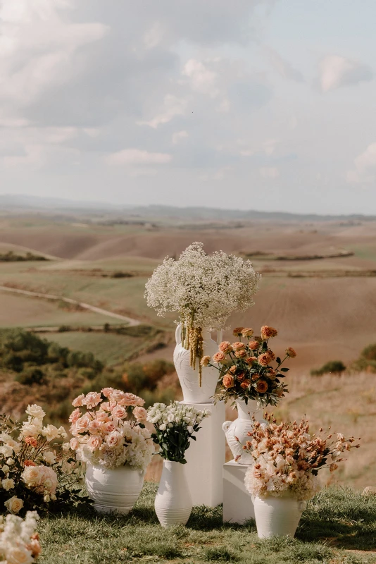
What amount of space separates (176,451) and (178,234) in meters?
12.4

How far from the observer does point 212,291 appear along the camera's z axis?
5.58 metres

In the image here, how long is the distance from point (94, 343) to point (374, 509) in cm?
1083

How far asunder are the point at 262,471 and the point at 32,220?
14.2 meters

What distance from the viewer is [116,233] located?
17.7 m

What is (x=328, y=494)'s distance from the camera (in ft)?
20.0

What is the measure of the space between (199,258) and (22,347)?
1089cm

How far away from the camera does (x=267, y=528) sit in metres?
4.61

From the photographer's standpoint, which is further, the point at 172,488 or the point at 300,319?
the point at 300,319

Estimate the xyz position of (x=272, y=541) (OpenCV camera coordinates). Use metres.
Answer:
(0.54, 1.64, 4.52)

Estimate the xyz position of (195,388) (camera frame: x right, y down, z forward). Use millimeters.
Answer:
(60, 861, 5750)

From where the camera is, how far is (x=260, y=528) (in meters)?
4.66

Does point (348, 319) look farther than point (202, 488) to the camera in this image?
Yes

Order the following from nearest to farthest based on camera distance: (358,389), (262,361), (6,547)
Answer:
(6,547) → (262,361) → (358,389)

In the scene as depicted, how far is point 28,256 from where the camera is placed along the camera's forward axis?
679 inches

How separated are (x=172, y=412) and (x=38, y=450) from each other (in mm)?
1221

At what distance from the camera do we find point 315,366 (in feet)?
46.5

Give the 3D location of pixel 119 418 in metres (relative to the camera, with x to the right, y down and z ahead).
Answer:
(-0.52, 1.04, 5.43)

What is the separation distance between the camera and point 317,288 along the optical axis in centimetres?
1556

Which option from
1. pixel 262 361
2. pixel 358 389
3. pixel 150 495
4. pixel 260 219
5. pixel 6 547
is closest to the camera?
pixel 6 547

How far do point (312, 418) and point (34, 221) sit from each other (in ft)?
29.5

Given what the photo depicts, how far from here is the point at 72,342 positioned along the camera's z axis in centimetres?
1582

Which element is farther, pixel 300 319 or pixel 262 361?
pixel 300 319
